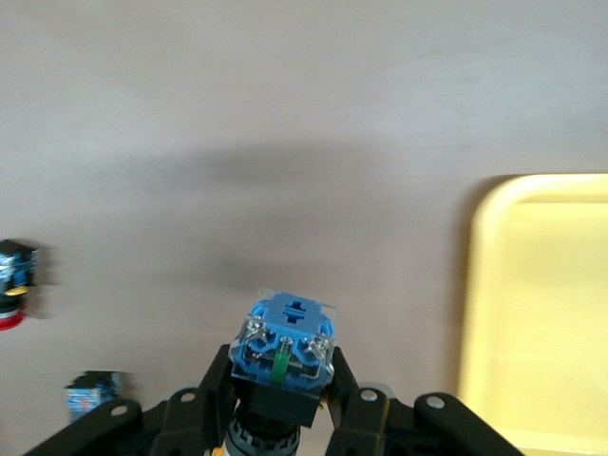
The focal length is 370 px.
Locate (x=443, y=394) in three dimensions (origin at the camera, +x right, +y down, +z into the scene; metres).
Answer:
(0.043, 0.051, 0.113)

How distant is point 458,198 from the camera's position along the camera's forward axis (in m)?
0.276

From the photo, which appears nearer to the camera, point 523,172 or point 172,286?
point 523,172

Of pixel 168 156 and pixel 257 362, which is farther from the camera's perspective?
pixel 168 156

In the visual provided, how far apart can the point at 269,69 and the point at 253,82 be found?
0.015m

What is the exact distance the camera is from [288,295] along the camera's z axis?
0.151 metres

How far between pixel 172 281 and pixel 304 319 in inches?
9.06

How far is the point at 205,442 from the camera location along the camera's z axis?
94 millimetres

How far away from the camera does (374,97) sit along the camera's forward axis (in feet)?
0.884

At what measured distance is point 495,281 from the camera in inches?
11.23

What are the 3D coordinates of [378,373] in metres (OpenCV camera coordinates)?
(0.063, 0.126, 0.321)

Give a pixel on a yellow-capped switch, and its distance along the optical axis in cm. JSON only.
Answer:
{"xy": [11, 275], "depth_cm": 32.5}

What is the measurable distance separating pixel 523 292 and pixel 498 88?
155mm

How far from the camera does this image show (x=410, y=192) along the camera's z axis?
0.281m

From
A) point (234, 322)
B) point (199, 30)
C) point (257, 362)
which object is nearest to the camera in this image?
point (257, 362)

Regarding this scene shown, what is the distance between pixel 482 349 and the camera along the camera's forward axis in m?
0.277

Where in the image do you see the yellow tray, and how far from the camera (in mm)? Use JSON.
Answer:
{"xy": [532, 286], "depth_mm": 283}

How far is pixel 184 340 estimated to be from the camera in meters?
0.343

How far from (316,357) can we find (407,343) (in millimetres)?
211
